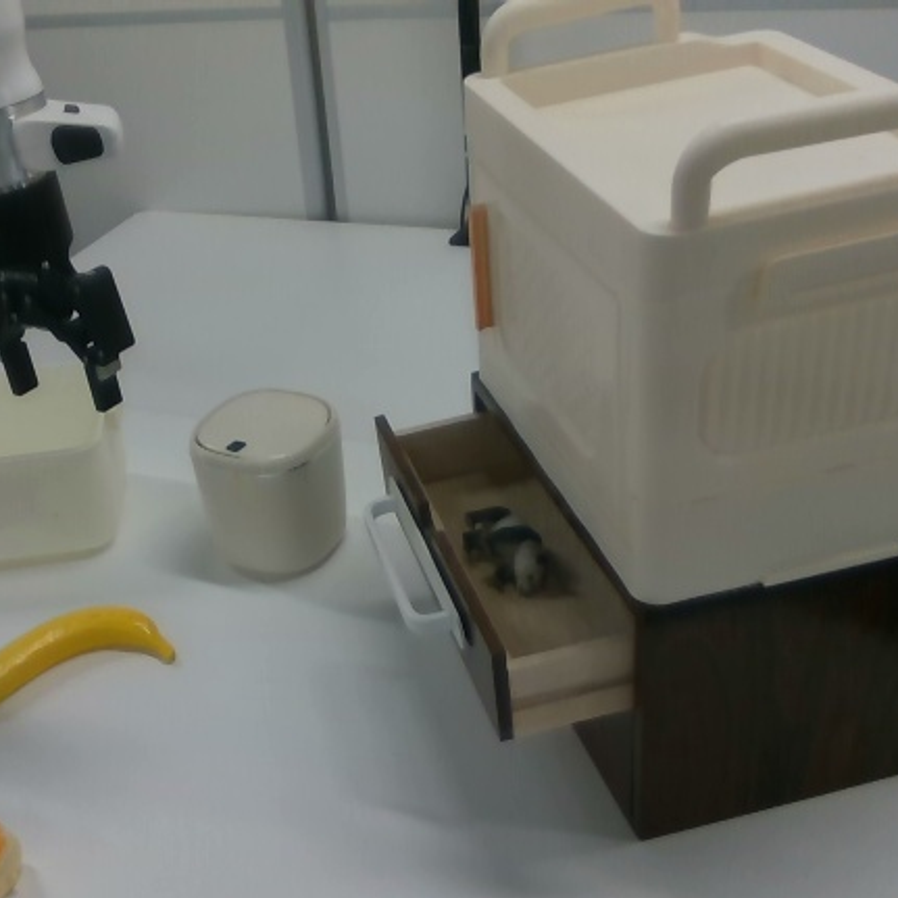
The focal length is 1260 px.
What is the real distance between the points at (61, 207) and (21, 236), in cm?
3.9
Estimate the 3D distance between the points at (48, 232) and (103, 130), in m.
0.078
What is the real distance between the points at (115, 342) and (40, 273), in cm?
6.9
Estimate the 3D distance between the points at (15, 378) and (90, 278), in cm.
14.0
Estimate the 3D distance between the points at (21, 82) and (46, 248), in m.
0.108
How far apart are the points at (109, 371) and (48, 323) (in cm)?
5.3
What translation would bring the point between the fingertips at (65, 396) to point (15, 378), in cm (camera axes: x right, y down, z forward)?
-4.0, -1.5, 1.5
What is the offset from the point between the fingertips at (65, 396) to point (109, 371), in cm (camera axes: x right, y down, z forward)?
3.9, -1.4, -4.5
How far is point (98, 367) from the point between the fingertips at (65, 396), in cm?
6.5
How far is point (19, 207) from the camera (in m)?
0.832
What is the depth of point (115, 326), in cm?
87.2
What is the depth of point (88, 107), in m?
0.843
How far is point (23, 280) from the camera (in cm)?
87.8
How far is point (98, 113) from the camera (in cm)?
82.8
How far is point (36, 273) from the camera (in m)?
0.866
